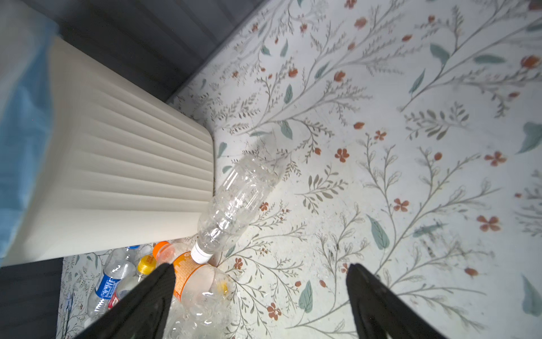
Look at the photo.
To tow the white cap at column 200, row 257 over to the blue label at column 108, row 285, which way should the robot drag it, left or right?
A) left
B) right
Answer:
A
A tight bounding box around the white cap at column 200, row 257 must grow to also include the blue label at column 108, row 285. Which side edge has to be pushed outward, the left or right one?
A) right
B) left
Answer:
B
